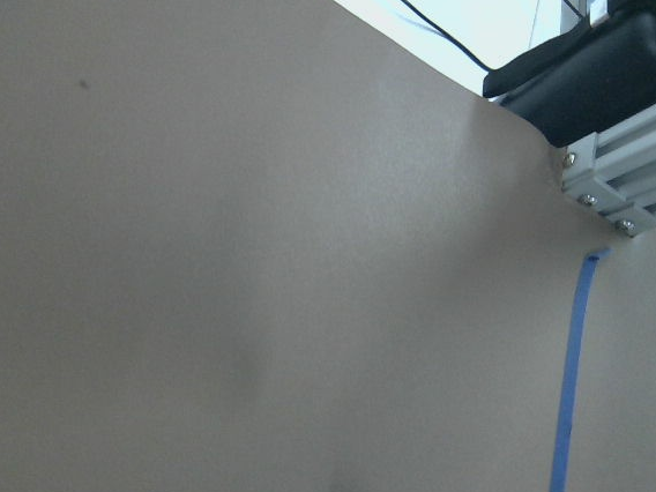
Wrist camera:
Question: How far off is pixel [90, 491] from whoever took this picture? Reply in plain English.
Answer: Estimated at 18.3 centimeters.

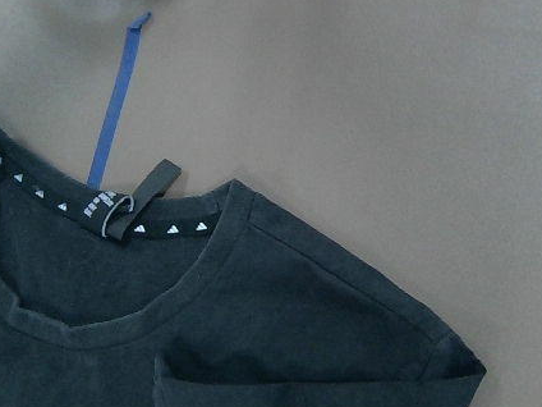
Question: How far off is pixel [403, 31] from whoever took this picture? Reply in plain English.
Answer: Estimated at 34.2 centimeters.

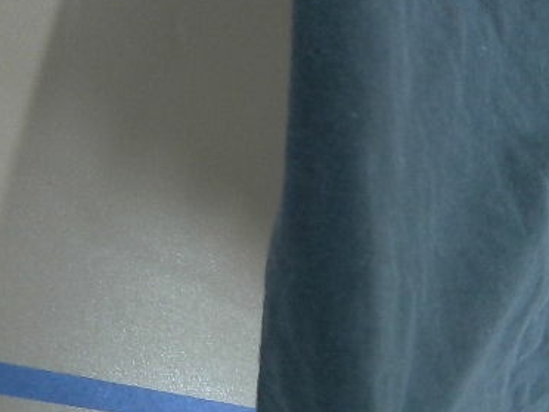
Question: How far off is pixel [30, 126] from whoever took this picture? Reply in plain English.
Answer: Estimated at 19.4 centimeters.

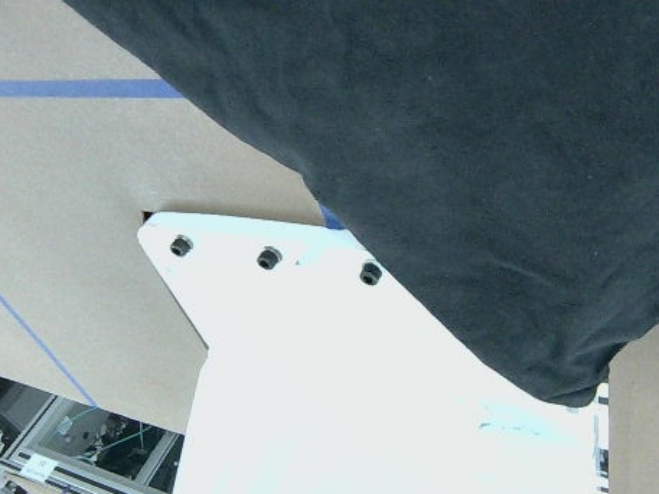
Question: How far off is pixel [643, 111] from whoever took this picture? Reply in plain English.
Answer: Estimated at 20.9 centimeters.

